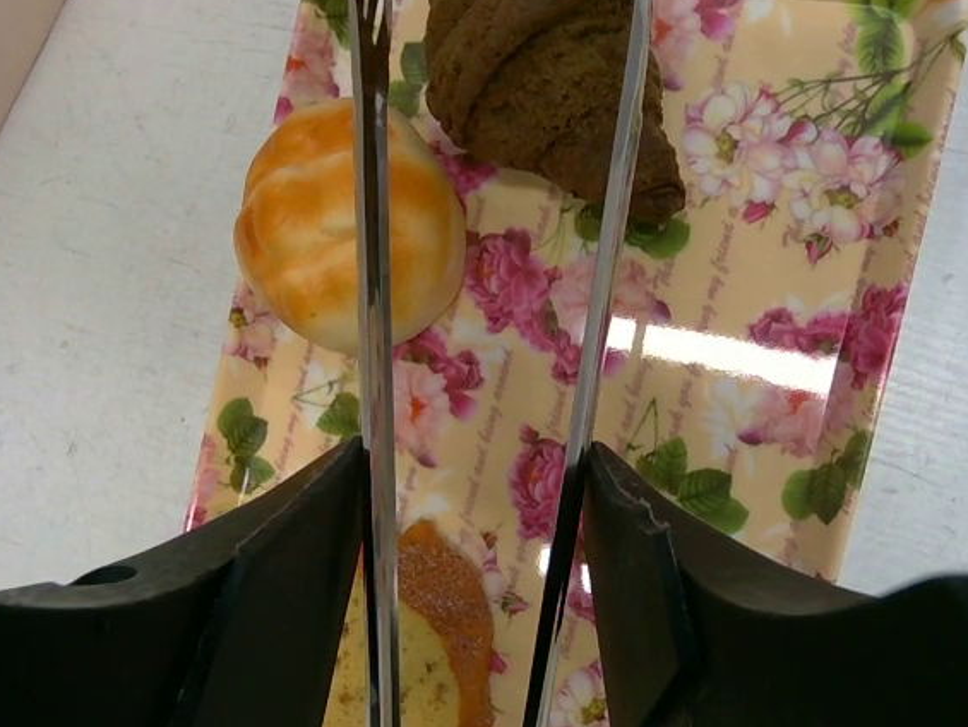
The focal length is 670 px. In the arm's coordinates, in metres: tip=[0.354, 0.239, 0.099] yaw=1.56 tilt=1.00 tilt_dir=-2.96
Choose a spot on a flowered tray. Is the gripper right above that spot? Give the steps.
Flowered tray: at (812, 72)
Going straight down, the gripper lands at: (548, 452)
Error right in the image ~ 0.084 m
Error up in the image ~ 0.118 m
Image right, in the arm's axes = (cos(yaw), sin(yaw)) = (cos(1.56), sin(1.56)) = (0.011, 1.000)
Image up, in the arm's axes = (-sin(yaw), cos(yaw)) = (-1.000, 0.011)
Move = error right * image right + error up * image up = 0.084 * (0.011, 1.000) + 0.118 * (-1.000, 0.011) = (-0.117, 0.085) m
Goal = tip + move = (0.354, 0.239) + (-0.117, 0.085) = (0.237, 0.324) m
Length of the move = sqrt((-0.117)**2 + 0.085**2) = 0.145 m
Lined up (within 0.02 m)? 0.145 >= 0.02, so no
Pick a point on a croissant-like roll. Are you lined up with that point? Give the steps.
Croissant-like roll: at (526, 38)
Going straight down, the gripper lands at: (548, 452)
Error right in the image ~ 0.006 m (measured in the arm's xy plane; from this camera angle, the point appears left of the landing spot)
Error up in the image ~ 0.111 m
Image right, in the arm's axes = (cos(yaw), sin(yaw)) = (cos(1.56), sin(1.56)) = (0.011, 1.000)
Image up, in the arm's axes = (-sin(yaw), cos(yaw)) = (-1.000, 0.011)
Move = error right * image right + error up * image up = 0.006 * (0.011, 1.000) + 0.111 * (-1.000, 0.011) = (-0.111, 0.007) m
Goal = tip + move = (0.354, 0.239) + (-0.111, 0.007) = (0.243, 0.246) m
Length of the move = sqrt((-0.111)**2 + 0.007**2) = 0.111 m
Lined up (within 0.02 m)? 0.111 >= 0.02, so no
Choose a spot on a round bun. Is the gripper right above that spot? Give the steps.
Round bun: at (298, 218)
Going straight down, the gripper lands at: (548, 452)
Error right in the image ~ -0.062 m
Error up in the image ~ 0.067 m
Image right, in the arm's axes = (cos(yaw), sin(yaw)) = (cos(1.56), sin(1.56)) = (0.011, 1.000)
Image up, in the arm's axes = (-sin(yaw), cos(yaw)) = (-1.000, 0.011)
Move = error right * image right + error up * image up = -0.062 * (0.011, 1.000) + 0.067 * (-1.000, 0.011) = (-0.068, -0.061) m
Goal = tip + move = (0.354, 0.239) + (-0.068, -0.061) = (0.286, 0.178) m
Length of the move = sqrt((-0.068)**2 + (-0.061)**2) = 0.091 m
Lined up (within 0.02 m)? 0.091 >= 0.02, so no
